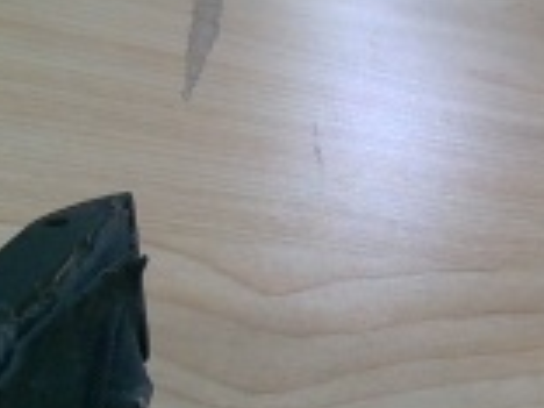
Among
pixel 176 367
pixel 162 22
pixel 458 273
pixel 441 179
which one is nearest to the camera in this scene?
pixel 176 367

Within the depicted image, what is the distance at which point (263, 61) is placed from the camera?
0.745 feet

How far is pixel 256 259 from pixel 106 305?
0.276ft

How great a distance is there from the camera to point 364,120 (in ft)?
0.703

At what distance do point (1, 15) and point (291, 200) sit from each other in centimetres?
9.8

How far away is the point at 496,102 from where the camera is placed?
0.238 metres

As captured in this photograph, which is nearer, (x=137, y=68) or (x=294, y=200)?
(x=294, y=200)

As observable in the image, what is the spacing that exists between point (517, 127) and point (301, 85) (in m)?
0.069

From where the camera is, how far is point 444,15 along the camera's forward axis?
0.278 m

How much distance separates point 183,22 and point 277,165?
2.66 inches

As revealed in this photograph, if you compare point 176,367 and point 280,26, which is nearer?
point 176,367

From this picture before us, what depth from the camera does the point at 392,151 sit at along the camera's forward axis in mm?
206

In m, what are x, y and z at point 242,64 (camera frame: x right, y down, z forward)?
(-0.008, -0.040, 0.223)

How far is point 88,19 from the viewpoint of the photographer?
22.4 centimetres

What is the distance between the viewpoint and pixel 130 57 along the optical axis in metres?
0.214

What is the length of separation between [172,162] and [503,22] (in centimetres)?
16.2

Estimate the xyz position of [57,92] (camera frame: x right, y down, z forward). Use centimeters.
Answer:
(-5.2, -2.8, 19.6)

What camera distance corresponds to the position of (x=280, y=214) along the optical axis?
178 mm

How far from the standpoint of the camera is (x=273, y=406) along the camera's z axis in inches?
5.48

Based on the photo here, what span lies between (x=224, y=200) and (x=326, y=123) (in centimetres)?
4.6

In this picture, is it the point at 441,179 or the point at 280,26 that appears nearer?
the point at 441,179

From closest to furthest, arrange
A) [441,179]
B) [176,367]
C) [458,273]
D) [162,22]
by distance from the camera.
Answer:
[176,367] → [458,273] → [441,179] → [162,22]

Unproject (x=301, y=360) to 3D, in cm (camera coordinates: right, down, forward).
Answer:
(0.6, 3.1, 14.8)
